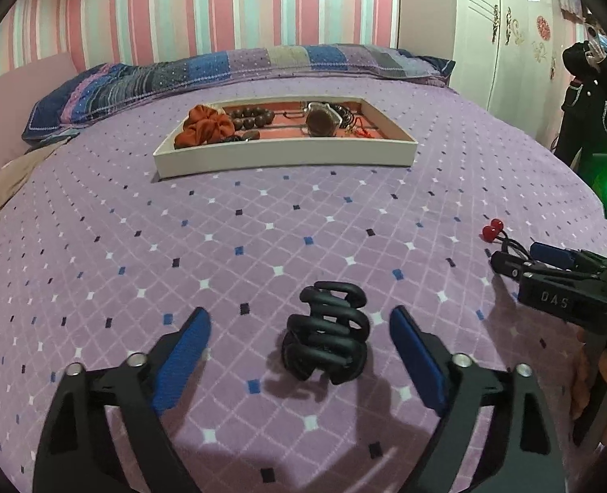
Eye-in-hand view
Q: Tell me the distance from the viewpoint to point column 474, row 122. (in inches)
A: About 20.7 inches from the camera.
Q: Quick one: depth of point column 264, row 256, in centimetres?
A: Estimated at 18.4 centimetres.
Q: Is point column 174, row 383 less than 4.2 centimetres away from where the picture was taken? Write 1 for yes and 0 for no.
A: 0
